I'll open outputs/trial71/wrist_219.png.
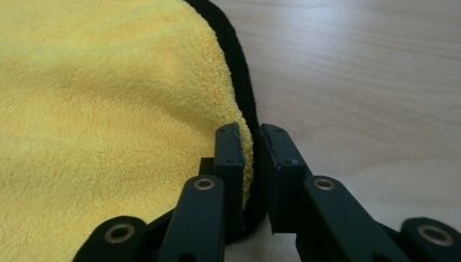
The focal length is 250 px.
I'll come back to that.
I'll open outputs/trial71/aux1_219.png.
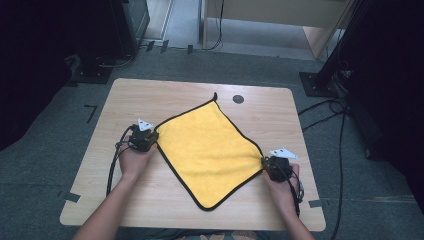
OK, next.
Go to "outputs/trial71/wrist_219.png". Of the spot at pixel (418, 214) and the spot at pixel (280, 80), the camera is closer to the spot at pixel (418, 214).
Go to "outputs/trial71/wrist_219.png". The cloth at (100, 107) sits 5.1 in from the camera.
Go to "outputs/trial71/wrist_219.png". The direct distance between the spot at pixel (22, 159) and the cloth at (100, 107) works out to 1.6 in.
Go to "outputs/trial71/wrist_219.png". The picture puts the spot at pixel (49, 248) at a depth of 3.6 in.
